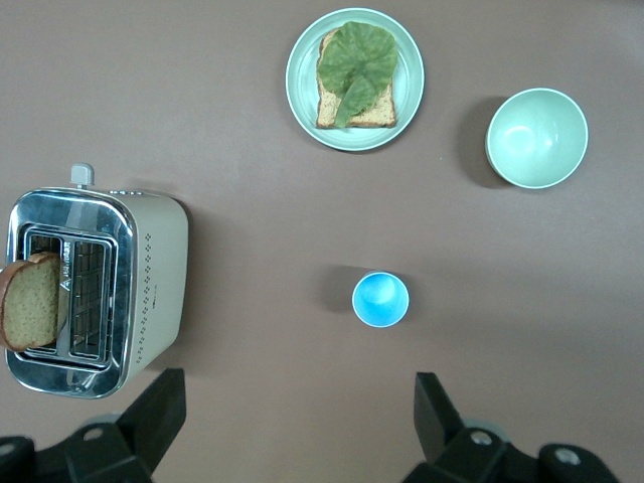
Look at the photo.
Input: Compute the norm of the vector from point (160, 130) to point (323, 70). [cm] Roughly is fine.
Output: approx. 27 cm
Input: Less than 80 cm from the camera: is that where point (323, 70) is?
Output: yes
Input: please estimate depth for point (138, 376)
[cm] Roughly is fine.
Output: approx. 65 cm
